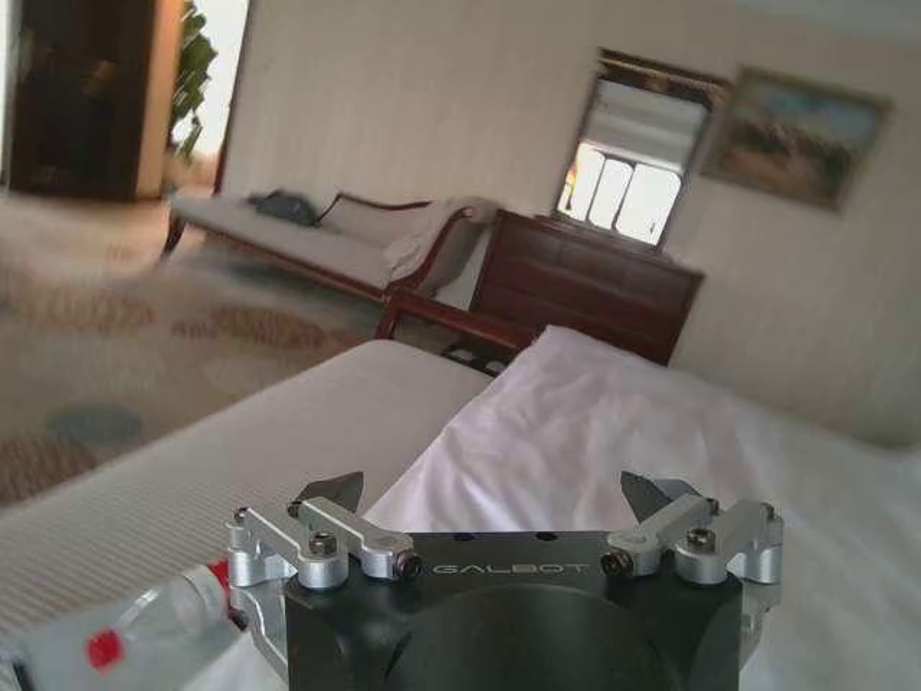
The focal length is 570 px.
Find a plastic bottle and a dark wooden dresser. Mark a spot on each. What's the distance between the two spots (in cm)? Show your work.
Plastic bottle: pixel (177, 608), depth ≈ 55.8 cm
Dark wooden dresser: pixel (551, 272), depth ≈ 314.7 cm
Difference in the image plane ≈ 104.2 cm
Depth difference = 314.7 - 55.8 = 258.9 cm
Total distance = √(difference in the image plane² + depth difference²) = √(104.2² + 258.9²) = 279.1 cm
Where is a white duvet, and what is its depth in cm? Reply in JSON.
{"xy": [536, 452], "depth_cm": 84.9}
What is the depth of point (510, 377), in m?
1.246
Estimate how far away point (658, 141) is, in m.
3.267
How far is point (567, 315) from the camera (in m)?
3.172
